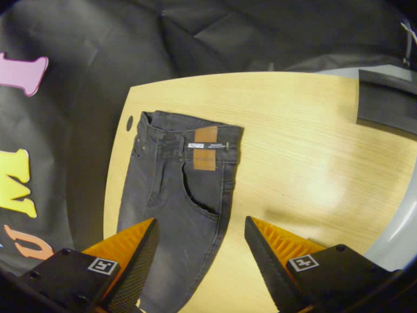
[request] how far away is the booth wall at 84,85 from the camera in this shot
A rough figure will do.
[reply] 47 centimeters
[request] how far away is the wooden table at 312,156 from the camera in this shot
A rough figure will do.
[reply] 15 centimeters
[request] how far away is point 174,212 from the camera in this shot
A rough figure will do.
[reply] 28 centimeters
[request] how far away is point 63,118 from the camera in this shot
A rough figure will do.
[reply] 45 centimeters
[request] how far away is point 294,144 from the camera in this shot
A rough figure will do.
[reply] 16 centimeters
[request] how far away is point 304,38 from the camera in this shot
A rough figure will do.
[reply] 51 centimeters
